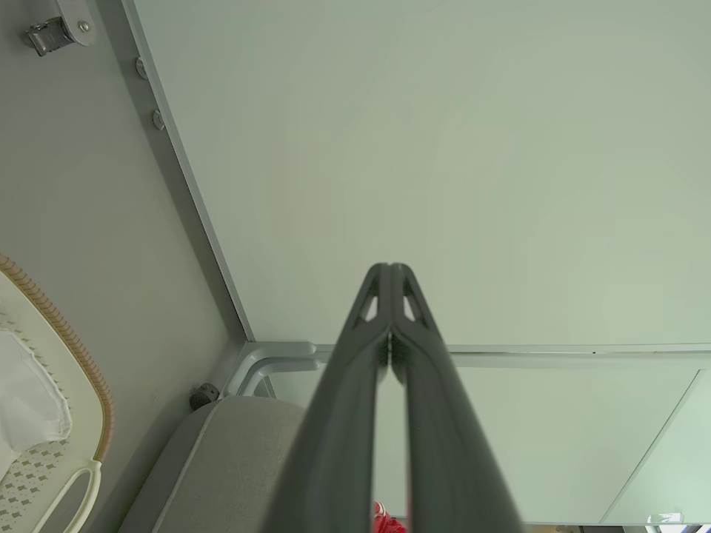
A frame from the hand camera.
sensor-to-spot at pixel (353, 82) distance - 22.4 inches
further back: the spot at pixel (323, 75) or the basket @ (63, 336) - the spot at pixel (323, 75)
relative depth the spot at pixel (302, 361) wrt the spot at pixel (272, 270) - 6.5 inches
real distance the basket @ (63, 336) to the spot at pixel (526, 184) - 27.3 inches
